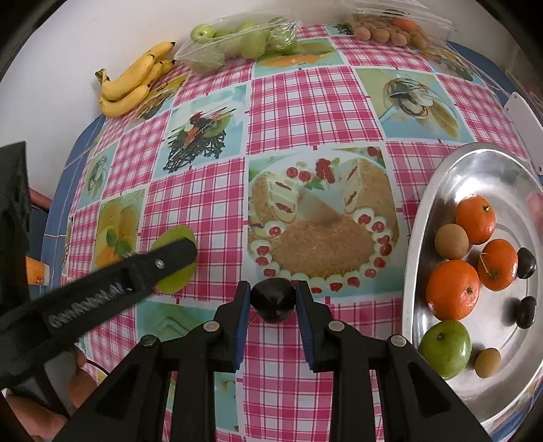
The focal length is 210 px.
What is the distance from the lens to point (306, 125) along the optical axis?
17.2 centimetres

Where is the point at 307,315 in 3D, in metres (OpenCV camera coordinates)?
(0.017, 0.037, 0.090)

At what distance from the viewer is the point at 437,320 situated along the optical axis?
0.339 feet

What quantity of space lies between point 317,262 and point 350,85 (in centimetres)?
19.0

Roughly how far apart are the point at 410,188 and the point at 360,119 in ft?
0.26

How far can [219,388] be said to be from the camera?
0.434 ft

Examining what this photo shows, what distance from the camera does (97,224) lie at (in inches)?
9.15

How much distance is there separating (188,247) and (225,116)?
0.16 metres

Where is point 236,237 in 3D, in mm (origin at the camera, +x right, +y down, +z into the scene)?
(-27, 3, 163)

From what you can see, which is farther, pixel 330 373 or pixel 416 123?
pixel 416 123

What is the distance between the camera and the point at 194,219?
179 mm

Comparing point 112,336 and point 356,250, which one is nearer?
point 356,250

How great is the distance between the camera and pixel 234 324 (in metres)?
0.08

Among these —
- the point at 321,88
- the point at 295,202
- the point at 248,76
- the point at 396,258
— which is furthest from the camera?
the point at 248,76

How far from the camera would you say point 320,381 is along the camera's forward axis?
117 millimetres

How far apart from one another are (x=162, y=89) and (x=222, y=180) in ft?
0.99

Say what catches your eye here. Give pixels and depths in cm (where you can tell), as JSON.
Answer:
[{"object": "dark fruit", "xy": [273, 295], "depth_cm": 11.2}, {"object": "tray", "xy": [489, 163]}]

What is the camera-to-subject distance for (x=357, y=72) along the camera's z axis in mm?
173
